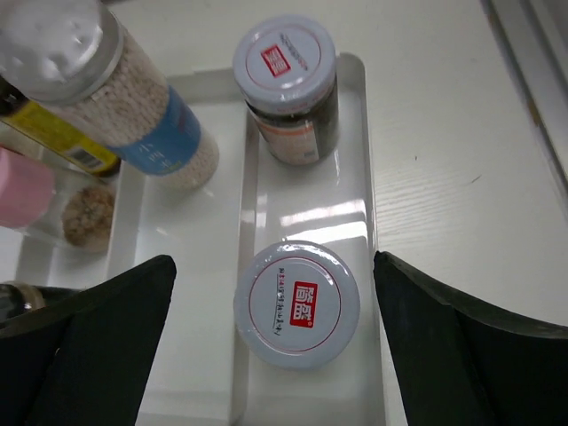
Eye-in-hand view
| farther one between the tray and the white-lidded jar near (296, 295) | tray |
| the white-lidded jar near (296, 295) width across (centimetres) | 6.5 |
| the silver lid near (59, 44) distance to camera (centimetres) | 15.0 |
